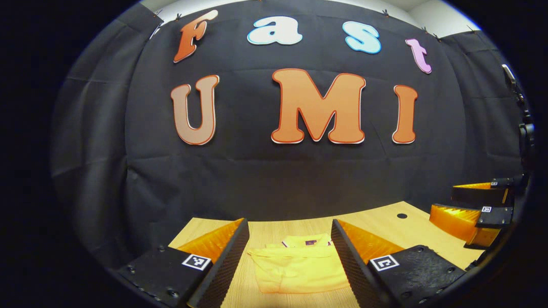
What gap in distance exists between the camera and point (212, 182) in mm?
663

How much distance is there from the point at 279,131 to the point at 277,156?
0.112 meters

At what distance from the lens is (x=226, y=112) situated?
61.3 cm

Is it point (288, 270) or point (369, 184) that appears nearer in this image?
point (288, 270)

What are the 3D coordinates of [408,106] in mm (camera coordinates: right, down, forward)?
(665, -269, 571)

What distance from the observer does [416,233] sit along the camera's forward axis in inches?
14.53

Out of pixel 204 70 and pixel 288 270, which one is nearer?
pixel 288 270

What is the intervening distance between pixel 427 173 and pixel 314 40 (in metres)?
1.039

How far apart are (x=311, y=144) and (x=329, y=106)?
0.182 m

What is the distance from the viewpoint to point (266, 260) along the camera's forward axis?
1.382 feet

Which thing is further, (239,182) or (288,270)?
(239,182)

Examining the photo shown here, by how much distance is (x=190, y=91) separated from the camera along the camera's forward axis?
2.018ft

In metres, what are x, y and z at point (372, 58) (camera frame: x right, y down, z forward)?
(0.451, -0.517, 0.538)

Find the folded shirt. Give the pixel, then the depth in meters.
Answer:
[299, 270], 0.357 meters

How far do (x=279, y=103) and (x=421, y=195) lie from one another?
1017 millimetres

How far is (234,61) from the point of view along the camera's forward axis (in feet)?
1.929

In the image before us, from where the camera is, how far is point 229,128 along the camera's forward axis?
2.043 feet

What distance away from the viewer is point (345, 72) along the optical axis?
0.558 metres
